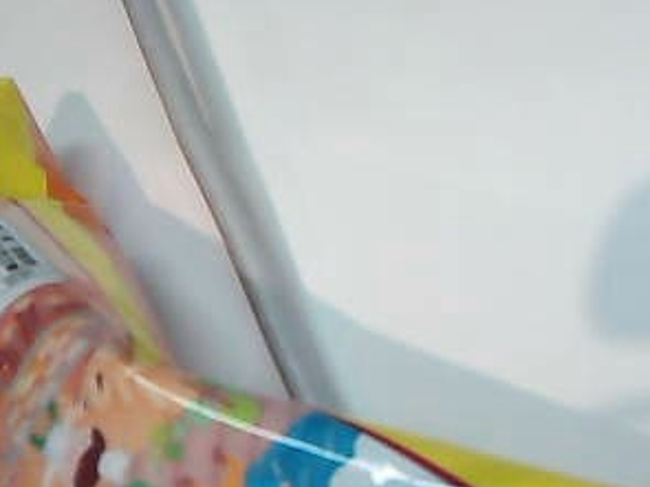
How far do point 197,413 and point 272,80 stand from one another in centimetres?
11.1

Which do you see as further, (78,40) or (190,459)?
(78,40)

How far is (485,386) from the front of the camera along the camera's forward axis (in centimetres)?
16.4

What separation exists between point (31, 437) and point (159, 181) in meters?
0.109

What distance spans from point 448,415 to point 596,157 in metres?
0.048

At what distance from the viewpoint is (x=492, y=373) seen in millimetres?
164

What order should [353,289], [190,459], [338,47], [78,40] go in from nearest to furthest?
[190,459], [353,289], [338,47], [78,40]

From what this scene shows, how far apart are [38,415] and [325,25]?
11.3cm

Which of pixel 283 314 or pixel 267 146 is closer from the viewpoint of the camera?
pixel 283 314

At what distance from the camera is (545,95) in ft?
0.570

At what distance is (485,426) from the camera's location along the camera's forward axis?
0.162 meters

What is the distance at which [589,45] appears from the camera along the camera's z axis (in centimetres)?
17.2

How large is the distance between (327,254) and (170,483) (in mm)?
84

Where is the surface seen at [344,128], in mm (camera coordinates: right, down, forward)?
(4, -22, 197)

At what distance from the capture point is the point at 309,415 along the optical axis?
0.116m

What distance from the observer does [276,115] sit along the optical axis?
0.688 ft

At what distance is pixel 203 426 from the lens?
11.5 centimetres

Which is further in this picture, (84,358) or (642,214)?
(642,214)

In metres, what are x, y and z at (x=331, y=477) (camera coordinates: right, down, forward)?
(0.001, 0.026, 0.111)

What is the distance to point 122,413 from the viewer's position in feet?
0.384

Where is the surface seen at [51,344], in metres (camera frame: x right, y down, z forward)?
(-0.035, 0.013, 0.128)

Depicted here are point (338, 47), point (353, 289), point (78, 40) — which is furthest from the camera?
point (78, 40)
